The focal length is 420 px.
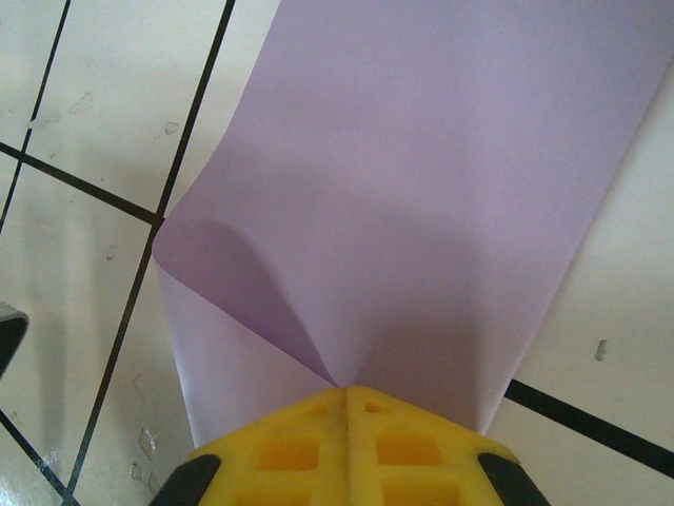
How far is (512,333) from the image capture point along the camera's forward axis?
0.267 feet

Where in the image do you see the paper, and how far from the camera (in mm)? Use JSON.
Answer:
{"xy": [421, 190], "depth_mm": 94}

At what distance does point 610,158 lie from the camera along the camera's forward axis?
0.252ft

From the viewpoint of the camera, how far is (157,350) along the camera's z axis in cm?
12.9

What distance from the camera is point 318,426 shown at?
0.073 m

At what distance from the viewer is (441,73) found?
0.309ft

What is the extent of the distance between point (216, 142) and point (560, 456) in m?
0.117

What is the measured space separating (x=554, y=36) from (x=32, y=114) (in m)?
0.206

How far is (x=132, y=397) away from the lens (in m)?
0.132

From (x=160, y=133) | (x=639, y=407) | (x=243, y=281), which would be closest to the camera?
(x=639, y=407)

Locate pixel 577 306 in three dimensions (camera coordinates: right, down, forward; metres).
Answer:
(0.045, 0.009, 0.077)

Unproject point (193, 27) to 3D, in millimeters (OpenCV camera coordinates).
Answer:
(-48, -76, 137)

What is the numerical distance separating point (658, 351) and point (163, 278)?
0.411 feet

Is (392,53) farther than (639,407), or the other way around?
(392,53)

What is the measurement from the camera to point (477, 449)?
6.4cm

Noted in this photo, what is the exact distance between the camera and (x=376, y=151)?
100mm

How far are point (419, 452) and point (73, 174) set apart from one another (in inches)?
6.39

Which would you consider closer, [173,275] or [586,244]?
[586,244]
